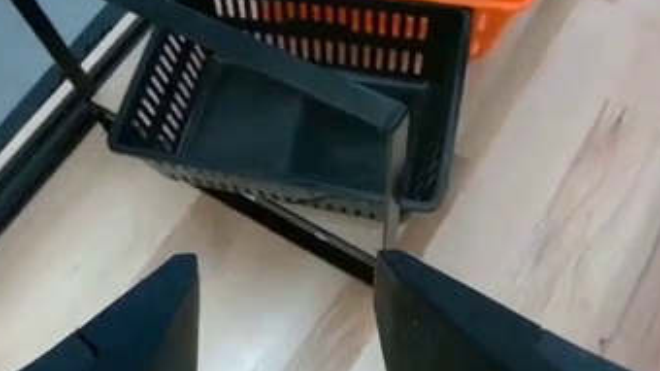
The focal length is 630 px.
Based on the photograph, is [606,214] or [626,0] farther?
[626,0]

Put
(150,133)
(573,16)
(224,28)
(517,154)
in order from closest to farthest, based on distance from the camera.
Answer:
(224,28)
(150,133)
(517,154)
(573,16)

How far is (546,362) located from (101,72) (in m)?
0.39

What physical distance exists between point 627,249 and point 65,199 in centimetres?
32.8

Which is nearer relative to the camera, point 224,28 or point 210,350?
point 224,28

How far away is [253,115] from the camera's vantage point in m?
0.37

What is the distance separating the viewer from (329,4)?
328mm

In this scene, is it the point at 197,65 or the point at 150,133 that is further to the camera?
the point at 197,65

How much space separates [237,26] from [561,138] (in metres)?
0.20

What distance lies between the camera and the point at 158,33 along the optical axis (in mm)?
325

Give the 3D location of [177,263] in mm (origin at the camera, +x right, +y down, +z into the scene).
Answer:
(-25, 13, 99)

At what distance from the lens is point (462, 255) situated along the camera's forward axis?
1.194 ft

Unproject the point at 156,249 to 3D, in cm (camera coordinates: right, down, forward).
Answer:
(-10.5, 3.9, 36.8)

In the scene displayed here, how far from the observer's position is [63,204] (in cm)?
38.2

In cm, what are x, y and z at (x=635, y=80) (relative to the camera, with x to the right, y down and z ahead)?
(18.2, -6.4, 41.2)

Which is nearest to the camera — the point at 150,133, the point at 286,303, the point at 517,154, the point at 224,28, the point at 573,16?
the point at 224,28

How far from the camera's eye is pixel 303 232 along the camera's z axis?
0.36 meters

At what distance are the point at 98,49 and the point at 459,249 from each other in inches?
10.92

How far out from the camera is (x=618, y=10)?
436 mm

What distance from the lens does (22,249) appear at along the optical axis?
369mm

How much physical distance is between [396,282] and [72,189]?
339 millimetres

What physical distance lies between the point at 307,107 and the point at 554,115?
0.490 ft

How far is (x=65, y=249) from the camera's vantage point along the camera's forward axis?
14.51 inches
